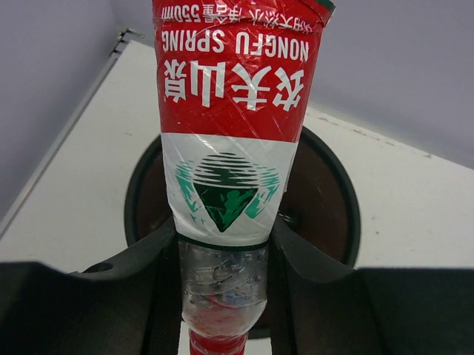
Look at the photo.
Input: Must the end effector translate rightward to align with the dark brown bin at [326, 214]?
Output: yes
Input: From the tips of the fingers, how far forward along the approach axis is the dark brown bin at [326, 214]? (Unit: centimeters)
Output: 8 cm
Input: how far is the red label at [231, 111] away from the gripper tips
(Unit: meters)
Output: 0.08 m
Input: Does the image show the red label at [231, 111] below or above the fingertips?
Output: above
